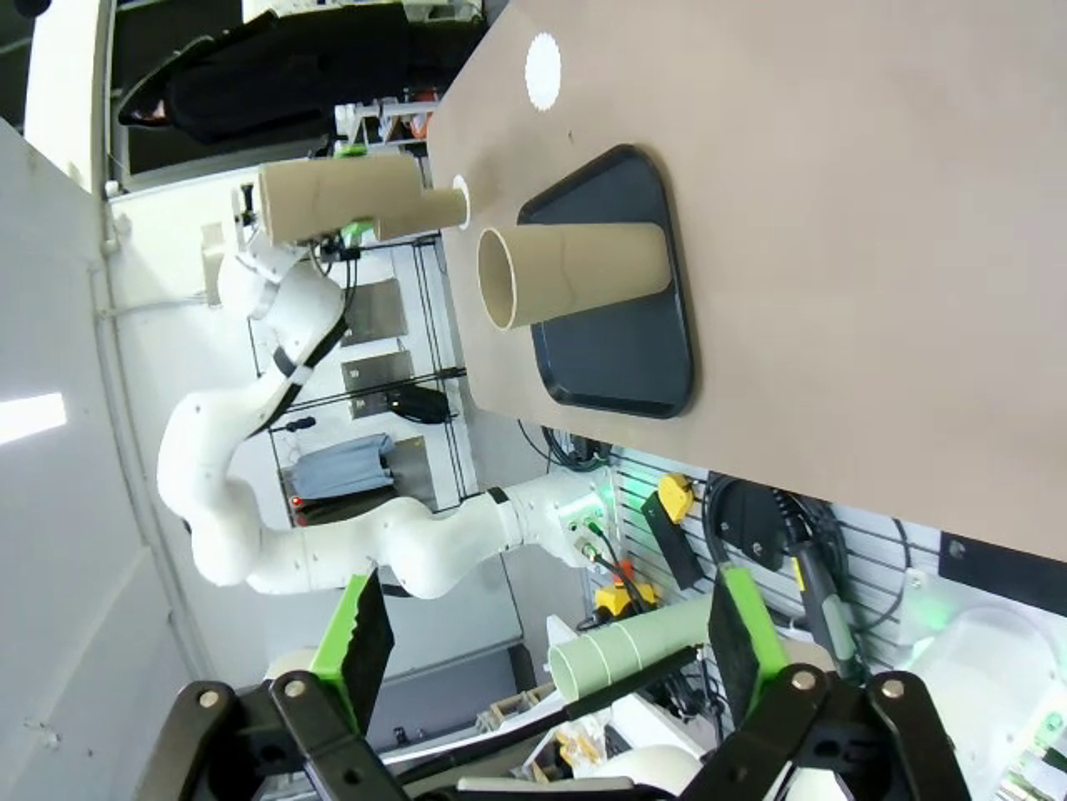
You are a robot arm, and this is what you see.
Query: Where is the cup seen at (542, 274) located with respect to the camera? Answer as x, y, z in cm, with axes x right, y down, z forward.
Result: (0.4, -10.8, 45.7)
